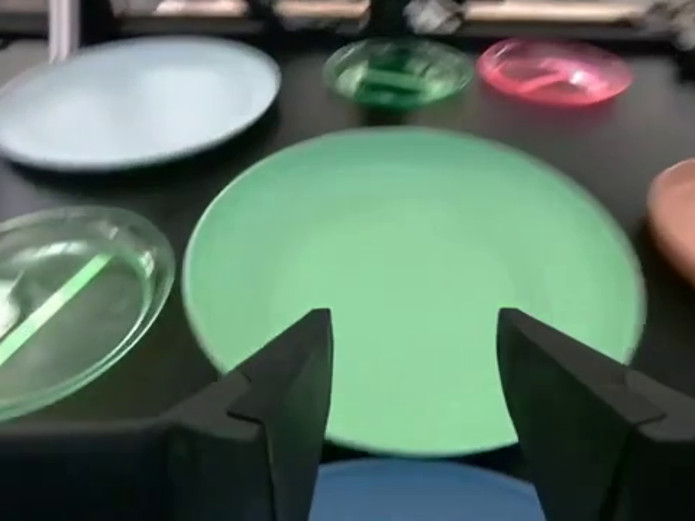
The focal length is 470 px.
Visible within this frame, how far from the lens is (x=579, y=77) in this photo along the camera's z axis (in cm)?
50.5

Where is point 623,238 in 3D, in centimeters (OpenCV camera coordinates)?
(19.9, -1.6, 33.0)

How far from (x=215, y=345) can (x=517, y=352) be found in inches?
6.42

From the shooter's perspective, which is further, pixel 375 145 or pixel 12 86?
pixel 12 86

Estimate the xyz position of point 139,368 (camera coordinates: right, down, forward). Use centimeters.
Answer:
(-11.3, 5.9, 26.0)

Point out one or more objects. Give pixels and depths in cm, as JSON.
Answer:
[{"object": "blue plate", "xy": [427, 491], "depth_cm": 19.6}, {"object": "large green plate", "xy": [410, 261], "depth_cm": 30.2}]

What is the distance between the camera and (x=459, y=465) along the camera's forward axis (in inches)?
8.05

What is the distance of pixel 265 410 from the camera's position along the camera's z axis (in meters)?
0.063

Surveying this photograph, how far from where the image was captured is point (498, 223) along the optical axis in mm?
324

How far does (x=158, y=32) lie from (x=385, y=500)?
2.024 feet

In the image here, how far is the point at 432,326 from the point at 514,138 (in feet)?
0.813

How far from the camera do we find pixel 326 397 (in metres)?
0.096

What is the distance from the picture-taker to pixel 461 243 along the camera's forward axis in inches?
12.33

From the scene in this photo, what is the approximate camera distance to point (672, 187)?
1.125ft

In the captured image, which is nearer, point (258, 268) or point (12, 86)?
point (258, 268)

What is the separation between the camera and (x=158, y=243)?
1.088 ft

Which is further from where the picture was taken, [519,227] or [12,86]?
[12,86]

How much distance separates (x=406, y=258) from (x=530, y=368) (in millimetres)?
219
